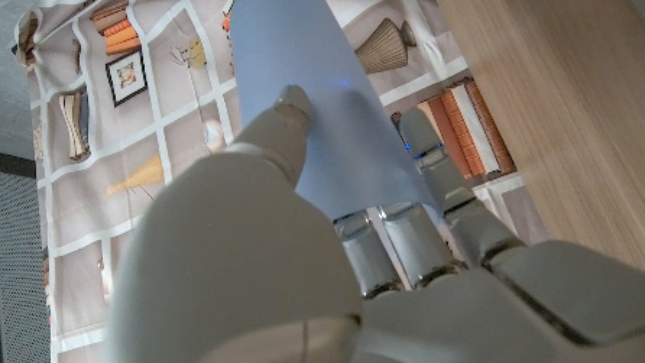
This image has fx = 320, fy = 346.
farther from camera: point column 161, row 87 than point column 308, row 83? Yes or no? Answer: yes
What's the camera's distance to point column 459, row 217 (m)? Just the number. Answer: 0.114
What is the Euclidean distance between point column 434, row 158 and point column 161, row 87 (m)? Just the number. Answer: 0.658
Which has the larger distance to the camera, point column 6, row 288 or point column 434, row 158? Answer: point column 6, row 288
Is point column 58, row 352 or point column 557, row 292 the nearer one? Answer: point column 557, row 292
What is the Euclidean distance between point column 557, row 292 and point column 58, row 352 (m)? Just the number. Answer: 0.795
Please give distance of point column 459, row 217 from point column 308, row 83. In m, please. Just the number. Answer: 0.080
